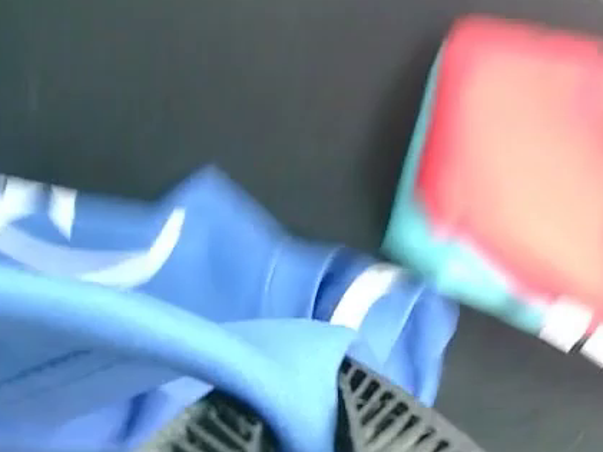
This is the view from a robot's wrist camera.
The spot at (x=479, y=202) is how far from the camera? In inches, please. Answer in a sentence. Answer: The spot at (x=479, y=202) has a depth from the camera of 11.0 inches.
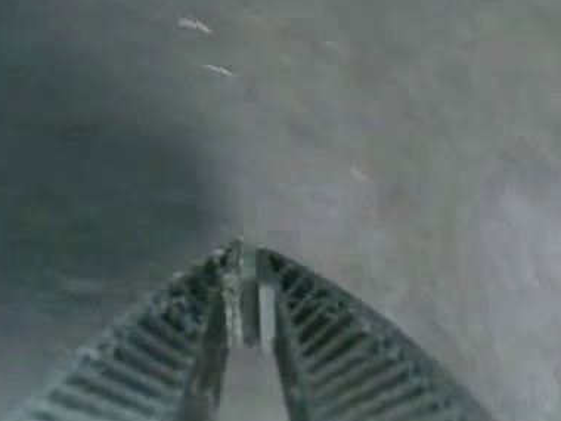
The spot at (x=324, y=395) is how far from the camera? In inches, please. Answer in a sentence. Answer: The spot at (x=324, y=395) has a depth from the camera of 3.7 inches.
